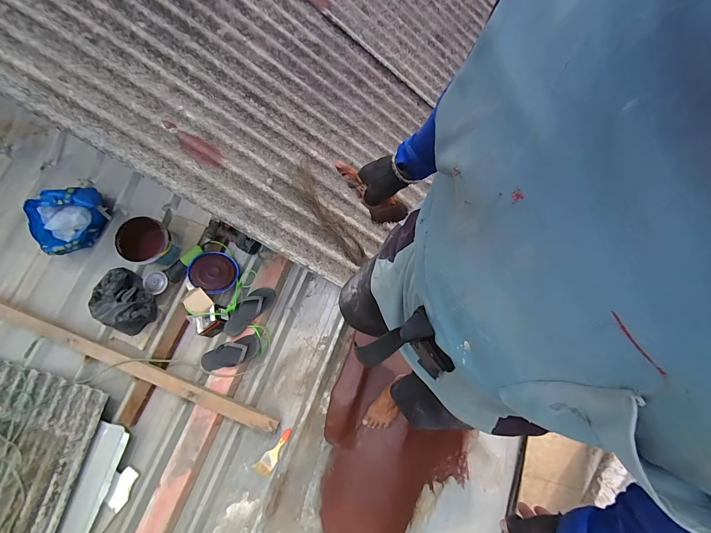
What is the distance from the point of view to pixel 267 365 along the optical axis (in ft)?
4.788

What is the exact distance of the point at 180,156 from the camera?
1006 mm

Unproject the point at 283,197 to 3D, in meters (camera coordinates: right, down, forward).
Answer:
(-0.246, -0.237, 1.115)

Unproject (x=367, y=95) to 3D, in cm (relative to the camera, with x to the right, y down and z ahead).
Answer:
(5.3, -72.7, 138.9)

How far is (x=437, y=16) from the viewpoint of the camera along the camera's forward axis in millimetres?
1706

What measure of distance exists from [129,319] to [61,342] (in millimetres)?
522

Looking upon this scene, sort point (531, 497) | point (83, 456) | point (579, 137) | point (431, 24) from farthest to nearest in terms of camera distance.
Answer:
1. point (431, 24)
2. point (83, 456)
3. point (531, 497)
4. point (579, 137)

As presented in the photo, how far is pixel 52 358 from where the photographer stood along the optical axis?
153.8 cm

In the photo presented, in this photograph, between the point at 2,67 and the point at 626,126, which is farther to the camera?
the point at 2,67

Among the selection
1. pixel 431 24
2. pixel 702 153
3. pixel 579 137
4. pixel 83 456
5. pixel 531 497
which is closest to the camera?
pixel 702 153

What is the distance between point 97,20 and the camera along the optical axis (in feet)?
3.302

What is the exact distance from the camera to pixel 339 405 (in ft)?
3.673

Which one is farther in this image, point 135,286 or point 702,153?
point 135,286

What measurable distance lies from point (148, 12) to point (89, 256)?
126.6cm

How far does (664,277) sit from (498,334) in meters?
0.117

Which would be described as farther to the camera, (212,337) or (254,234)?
(212,337)

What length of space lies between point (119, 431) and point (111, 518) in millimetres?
335

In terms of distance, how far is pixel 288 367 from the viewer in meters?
1.477

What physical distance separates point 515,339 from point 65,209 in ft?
6.694

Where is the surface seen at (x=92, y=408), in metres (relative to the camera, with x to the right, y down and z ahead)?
(-1.131, 0.611, 1.402)

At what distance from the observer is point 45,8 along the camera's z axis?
3.150 feet

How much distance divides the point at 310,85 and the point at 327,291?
87.1cm

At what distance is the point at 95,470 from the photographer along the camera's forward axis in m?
1.361
